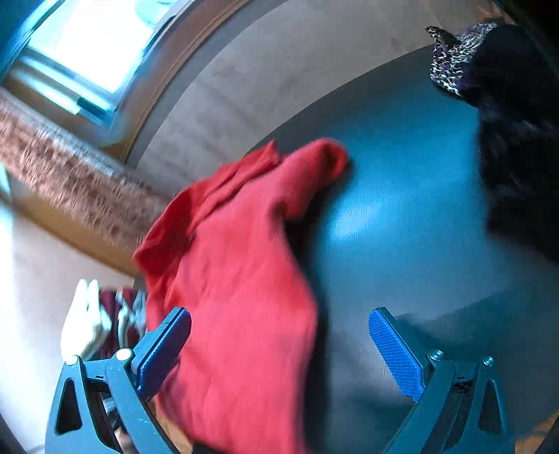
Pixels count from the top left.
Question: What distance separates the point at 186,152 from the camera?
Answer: I'd estimate 68.8 cm.

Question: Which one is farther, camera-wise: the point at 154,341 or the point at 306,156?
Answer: The point at 306,156 is further.

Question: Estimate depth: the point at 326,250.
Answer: 19.8 cm, roughly.

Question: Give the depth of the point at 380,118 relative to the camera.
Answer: That's 22.1 cm.

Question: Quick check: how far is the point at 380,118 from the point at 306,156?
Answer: About 11.7 cm, straight-line.

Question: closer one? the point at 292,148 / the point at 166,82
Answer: The point at 292,148, I think.

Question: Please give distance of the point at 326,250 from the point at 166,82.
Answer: That's roughly 68.0 cm.

